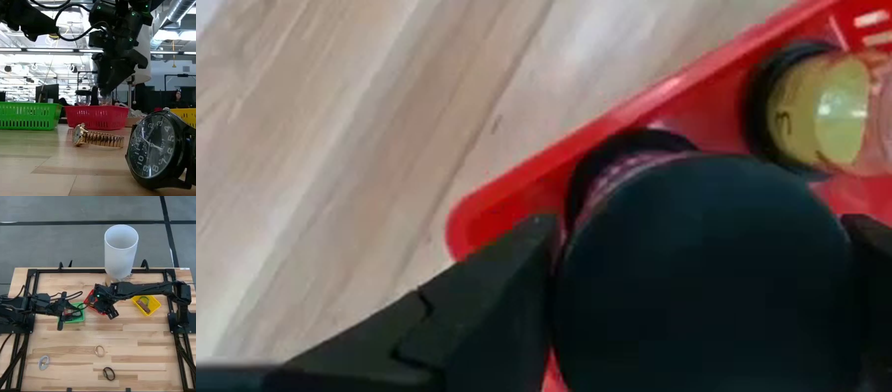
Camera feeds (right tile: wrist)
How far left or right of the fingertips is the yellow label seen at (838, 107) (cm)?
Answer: 4.0 centimetres to the right.
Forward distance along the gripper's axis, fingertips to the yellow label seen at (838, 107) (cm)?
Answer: 5.9 centimetres.
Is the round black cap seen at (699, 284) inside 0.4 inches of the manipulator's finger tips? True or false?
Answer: False.
